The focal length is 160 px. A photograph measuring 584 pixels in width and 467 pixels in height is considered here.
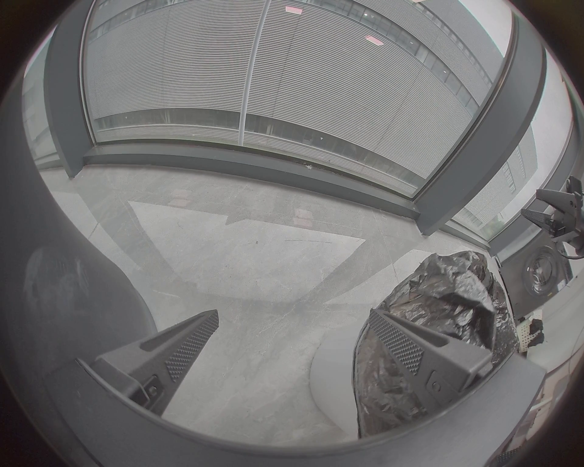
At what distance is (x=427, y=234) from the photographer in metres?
0.524

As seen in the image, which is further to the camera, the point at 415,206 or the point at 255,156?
the point at 415,206

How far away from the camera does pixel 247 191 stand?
0.400m

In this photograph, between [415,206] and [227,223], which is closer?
[227,223]

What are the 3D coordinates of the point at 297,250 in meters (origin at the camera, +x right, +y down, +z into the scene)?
(0.013, 0.033, 0.339)

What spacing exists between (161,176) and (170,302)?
356 mm

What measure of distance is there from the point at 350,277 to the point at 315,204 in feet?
0.726

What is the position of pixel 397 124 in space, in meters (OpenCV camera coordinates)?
(0.322, -0.337, 0.362)

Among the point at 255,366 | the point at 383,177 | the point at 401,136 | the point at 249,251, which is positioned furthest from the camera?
the point at 383,177

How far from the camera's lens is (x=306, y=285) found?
0.975 ft

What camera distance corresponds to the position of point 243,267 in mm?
284

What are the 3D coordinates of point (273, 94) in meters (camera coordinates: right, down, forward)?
(-0.051, -0.388, 0.343)

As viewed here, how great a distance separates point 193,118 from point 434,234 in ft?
3.644

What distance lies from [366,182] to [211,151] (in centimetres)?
51.9

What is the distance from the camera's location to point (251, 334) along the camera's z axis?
0.222 meters

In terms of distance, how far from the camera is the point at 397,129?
0.376 metres

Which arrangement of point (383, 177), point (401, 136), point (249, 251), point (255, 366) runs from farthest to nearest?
point (383, 177)
point (401, 136)
point (249, 251)
point (255, 366)

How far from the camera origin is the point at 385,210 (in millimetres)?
533

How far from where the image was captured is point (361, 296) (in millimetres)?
317

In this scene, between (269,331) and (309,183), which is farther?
(309,183)

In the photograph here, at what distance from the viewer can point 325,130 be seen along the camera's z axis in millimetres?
398

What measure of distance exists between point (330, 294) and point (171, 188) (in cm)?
45.6

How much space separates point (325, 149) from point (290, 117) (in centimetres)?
14.3
